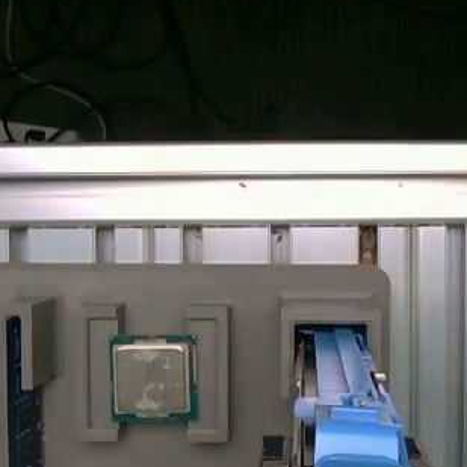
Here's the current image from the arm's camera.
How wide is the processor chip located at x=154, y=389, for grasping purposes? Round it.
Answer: About 0.03 m.
